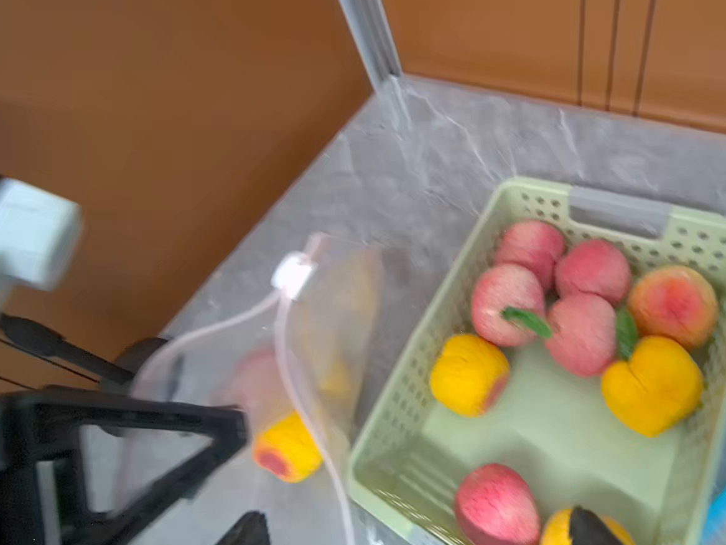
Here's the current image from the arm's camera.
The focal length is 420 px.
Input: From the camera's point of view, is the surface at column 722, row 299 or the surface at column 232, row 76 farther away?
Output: The surface at column 232, row 76.
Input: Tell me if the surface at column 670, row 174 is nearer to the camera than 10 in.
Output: No.
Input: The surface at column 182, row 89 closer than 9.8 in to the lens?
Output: No.
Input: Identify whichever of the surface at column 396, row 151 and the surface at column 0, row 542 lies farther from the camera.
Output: The surface at column 396, row 151.
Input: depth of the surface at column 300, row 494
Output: 15.4 in.
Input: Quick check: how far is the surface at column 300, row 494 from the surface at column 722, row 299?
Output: 15.6 in.
